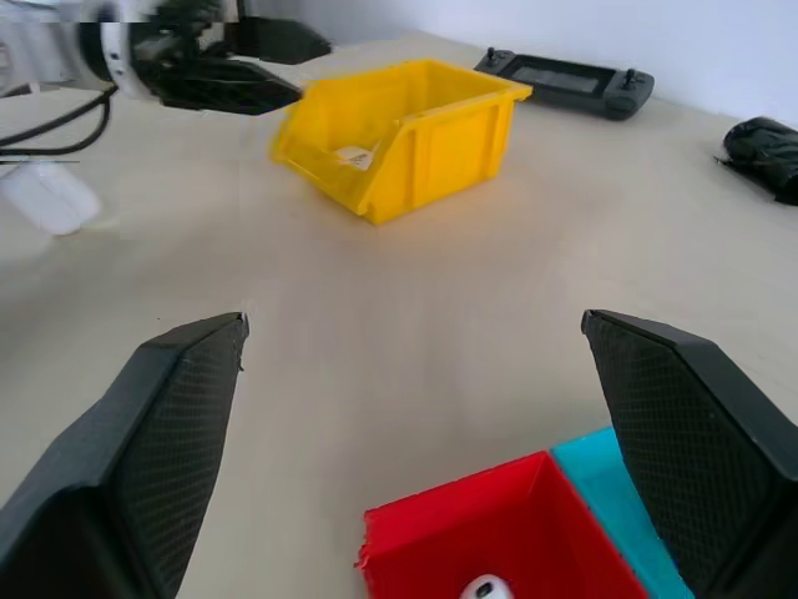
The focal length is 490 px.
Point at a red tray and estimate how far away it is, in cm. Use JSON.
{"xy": [514, 523], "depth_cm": 19.9}
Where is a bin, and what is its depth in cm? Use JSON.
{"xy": [389, 140], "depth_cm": 33.9}
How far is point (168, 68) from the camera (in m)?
0.299
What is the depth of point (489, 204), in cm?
42.6
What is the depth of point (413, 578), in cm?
18.4
